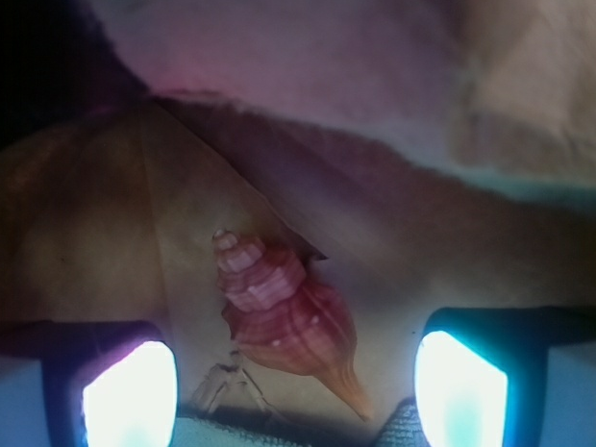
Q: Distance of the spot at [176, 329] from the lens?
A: 10.6 cm
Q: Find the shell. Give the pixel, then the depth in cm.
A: [286, 316], 8.3 cm
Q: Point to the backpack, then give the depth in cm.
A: no backpack in view
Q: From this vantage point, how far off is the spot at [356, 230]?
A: 10.7 cm
